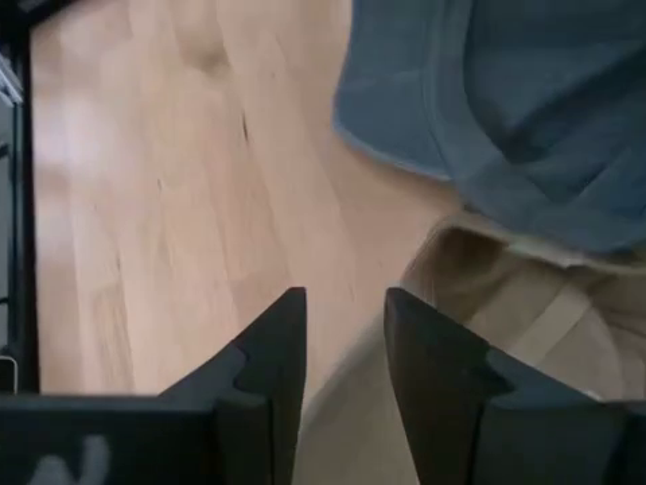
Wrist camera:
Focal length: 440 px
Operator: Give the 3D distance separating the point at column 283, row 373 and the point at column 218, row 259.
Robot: 27.8 cm
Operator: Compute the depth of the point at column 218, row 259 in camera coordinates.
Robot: 33.4 cm
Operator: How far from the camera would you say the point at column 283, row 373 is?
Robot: 6.7 cm
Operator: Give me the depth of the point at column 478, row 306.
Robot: 25.1 cm
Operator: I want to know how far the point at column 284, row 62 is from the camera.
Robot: 38.0 cm
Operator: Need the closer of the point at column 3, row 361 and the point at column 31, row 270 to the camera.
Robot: the point at column 3, row 361
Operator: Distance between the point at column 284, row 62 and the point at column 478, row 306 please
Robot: 26.2 cm
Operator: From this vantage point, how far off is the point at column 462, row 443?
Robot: 6.5 cm
